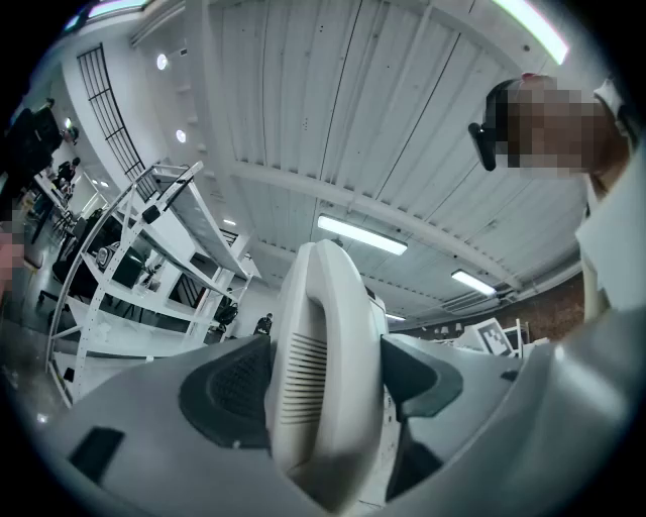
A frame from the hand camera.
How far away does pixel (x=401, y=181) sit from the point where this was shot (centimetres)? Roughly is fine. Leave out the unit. 152
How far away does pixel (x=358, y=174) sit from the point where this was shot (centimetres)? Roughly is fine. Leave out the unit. 162
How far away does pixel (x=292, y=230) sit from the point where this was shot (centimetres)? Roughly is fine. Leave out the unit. 289
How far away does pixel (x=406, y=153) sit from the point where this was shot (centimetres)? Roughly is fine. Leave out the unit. 126
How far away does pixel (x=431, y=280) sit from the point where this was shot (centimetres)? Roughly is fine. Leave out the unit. 292
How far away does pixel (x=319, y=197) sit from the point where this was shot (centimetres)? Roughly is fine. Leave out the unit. 180
